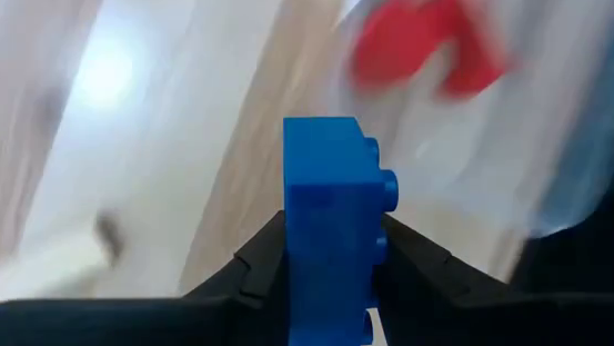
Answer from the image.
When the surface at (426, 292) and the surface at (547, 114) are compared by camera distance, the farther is the surface at (547, 114).
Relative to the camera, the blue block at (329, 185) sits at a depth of 72 millimeters.
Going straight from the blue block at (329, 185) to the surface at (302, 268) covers 21 millimeters.
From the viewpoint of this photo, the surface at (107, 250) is 203 millimeters away.
